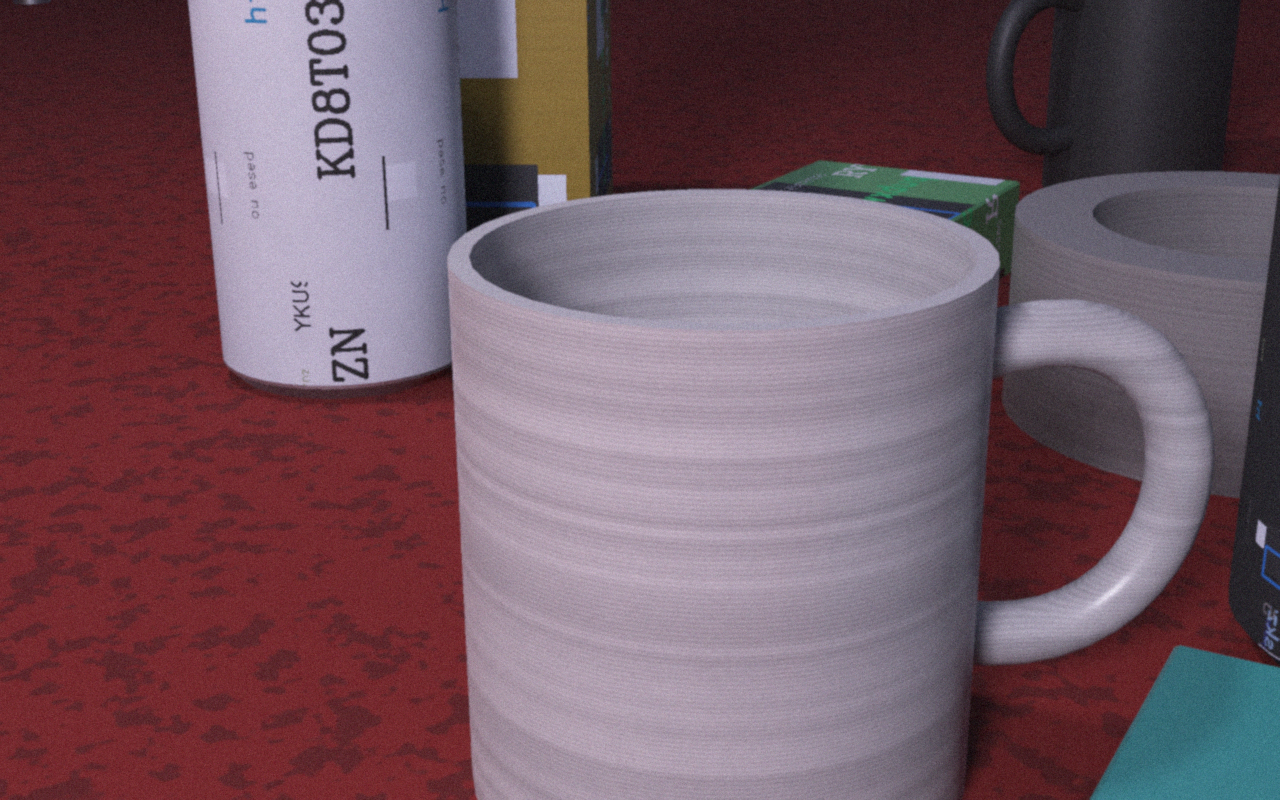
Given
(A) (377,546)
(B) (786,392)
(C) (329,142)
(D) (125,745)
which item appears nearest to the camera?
(B) (786,392)

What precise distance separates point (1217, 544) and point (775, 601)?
6.29 inches

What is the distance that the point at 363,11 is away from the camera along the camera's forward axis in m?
0.387

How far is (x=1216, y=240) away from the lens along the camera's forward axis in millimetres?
430

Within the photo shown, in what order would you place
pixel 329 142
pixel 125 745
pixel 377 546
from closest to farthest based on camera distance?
pixel 125 745
pixel 377 546
pixel 329 142

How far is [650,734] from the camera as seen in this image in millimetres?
217

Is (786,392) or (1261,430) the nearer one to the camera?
(786,392)

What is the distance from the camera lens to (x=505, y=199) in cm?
47.5

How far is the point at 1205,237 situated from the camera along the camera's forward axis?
0.430 metres

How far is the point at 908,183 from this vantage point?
51.7 cm

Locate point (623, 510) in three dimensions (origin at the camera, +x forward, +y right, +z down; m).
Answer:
(0.207, -0.002, 0.014)

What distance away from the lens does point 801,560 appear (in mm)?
208

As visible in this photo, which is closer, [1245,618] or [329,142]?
[1245,618]

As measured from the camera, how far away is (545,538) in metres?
0.215

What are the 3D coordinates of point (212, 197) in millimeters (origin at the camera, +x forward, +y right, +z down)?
(415, -107, -51)

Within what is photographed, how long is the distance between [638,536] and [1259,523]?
0.127 metres

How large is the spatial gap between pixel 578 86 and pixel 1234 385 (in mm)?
201

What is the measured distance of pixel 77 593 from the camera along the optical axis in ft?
1.041

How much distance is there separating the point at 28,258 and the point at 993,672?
0.391 m

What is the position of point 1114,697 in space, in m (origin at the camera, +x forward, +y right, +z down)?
(0.277, 0.080, 0.050)

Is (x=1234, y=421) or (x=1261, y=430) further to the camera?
(x=1234, y=421)

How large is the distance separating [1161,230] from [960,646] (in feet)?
0.751

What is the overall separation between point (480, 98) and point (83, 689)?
232 mm
